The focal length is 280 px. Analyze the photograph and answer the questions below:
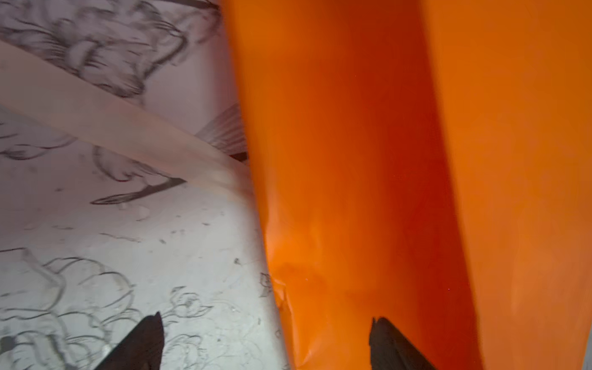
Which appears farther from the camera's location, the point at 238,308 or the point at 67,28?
the point at 238,308

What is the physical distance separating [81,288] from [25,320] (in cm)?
2.4

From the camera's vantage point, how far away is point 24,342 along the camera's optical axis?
0.118 metres

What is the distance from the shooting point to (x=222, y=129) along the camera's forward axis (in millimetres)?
161

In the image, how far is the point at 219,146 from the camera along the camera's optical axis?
160 millimetres

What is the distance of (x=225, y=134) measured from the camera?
16.2cm

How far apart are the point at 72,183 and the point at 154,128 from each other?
45mm

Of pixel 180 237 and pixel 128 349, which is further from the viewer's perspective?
pixel 180 237

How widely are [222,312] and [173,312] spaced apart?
2.8 cm

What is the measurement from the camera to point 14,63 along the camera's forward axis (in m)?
0.110

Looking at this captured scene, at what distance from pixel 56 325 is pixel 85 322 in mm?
12

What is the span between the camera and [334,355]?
0.618ft

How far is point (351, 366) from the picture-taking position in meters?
0.195

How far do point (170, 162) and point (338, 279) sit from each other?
4.74 inches

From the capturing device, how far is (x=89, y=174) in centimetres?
12.7

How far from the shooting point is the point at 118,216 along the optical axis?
13.5cm

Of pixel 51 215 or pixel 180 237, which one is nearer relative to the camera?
pixel 51 215

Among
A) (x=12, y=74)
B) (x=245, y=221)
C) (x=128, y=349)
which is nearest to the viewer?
(x=128, y=349)

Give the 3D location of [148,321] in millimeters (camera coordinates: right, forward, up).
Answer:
(-47, 87, -40)

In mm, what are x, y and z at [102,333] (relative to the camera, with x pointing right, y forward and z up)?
(-96, 134, -69)

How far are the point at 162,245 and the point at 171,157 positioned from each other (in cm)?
4.4

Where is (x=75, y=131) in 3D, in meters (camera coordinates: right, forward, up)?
(-0.105, 0.123, 0.024)

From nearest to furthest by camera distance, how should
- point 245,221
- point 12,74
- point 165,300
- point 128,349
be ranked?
point 128,349, point 12,74, point 165,300, point 245,221
